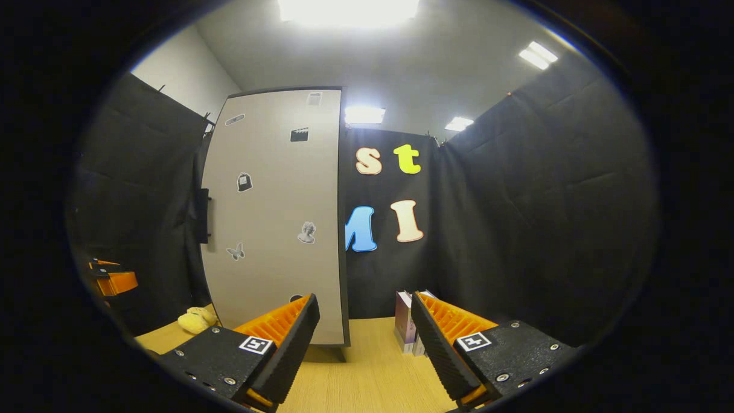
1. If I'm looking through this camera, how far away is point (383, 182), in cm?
Around 118.0 centimeters
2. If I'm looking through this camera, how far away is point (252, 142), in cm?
Around 34.2 centimeters
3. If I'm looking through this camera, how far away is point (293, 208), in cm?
Around 35.7 centimeters
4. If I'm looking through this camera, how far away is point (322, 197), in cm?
Around 38.3 centimeters
